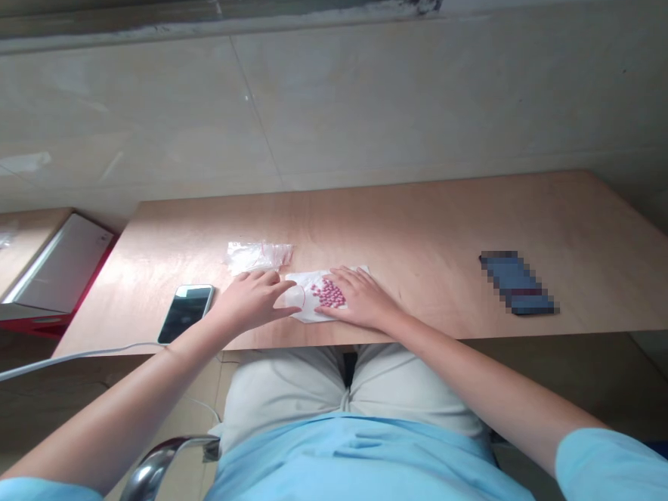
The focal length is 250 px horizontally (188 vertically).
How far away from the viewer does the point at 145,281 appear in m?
0.520

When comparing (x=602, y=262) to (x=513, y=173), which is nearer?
(x=602, y=262)

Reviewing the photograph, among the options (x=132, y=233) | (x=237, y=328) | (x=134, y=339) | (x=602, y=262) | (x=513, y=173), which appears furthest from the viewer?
(x=513, y=173)

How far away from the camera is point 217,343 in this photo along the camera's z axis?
0.306 metres

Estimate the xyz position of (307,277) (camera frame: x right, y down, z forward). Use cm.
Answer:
(-5.3, 7.5, 49.8)

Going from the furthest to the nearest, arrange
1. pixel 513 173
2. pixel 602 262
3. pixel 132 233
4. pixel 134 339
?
pixel 513 173 → pixel 132 233 → pixel 602 262 → pixel 134 339

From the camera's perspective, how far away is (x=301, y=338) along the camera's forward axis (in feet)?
1.388

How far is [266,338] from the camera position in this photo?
426mm

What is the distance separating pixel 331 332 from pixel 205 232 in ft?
1.430

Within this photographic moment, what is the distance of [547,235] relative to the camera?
53.4 centimetres

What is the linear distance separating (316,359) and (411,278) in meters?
0.279

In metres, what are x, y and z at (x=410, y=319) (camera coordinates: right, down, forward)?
(0.120, 0.144, 0.376)

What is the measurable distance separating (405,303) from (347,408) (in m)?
0.241

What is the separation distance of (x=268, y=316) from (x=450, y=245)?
1.355 feet

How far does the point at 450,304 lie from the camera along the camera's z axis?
1.469ft

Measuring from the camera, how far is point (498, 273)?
1.638 feet

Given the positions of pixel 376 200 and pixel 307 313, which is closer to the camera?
pixel 307 313

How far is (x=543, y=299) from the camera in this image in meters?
0.416

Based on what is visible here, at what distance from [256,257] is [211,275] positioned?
10.9 centimetres

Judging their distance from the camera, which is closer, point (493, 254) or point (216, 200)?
point (493, 254)

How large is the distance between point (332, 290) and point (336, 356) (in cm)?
20.9

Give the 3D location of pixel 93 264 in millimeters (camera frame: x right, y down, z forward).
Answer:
(-713, 55, 723)

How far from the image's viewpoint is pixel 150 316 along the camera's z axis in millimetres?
461
